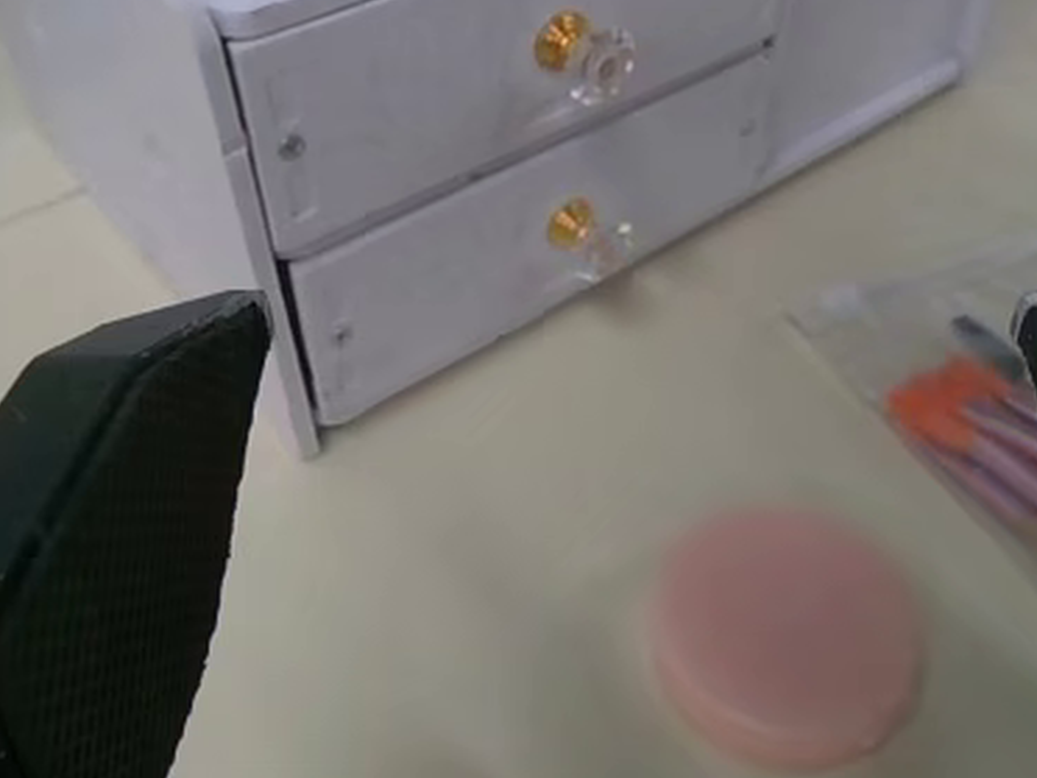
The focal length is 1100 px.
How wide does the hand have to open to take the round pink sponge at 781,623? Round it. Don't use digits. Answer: five centimetres
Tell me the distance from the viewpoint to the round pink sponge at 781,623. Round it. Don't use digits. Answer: twenty-two centimetres
